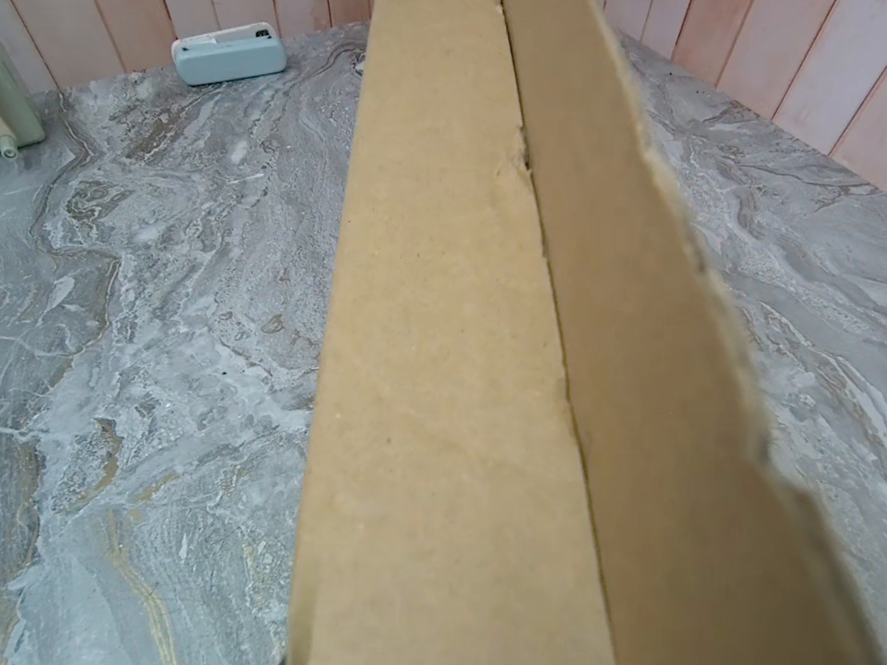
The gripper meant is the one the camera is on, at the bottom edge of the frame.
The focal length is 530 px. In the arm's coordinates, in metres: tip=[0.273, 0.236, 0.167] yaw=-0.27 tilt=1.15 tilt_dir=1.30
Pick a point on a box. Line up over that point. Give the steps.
Box: pixel (585, 648)
Going straight down, the gripper lands at: (446, 659)
Offset right in the image ≈ 0.018 m
Offset up in the image ≈ -0.004 m
Image right, in the arm's axes = (cos(yaw), sin(yaw)) = (cos(-0.27), sin(-0.27)) = (0.964, -0.267)
Image up, in the arm's axes = (-sin(yaw), cos(yaw)) = (0.267, 0.964)
Move = offset right × image right + offset up × image up = 0.018 × (0.964, -0.267) + (-0.004) × (0.267, 0.964) = (0.016, -0.009) m
New position = tip + move = (0.273, 0.236) + (0.016, -0.009) = (0.289, 0.227) m
Distance to move = √(0.016² + (-0.009)²) = 0.018 m
Already lined up (within 0.02 m)? 0.018 < 0.02, so yes
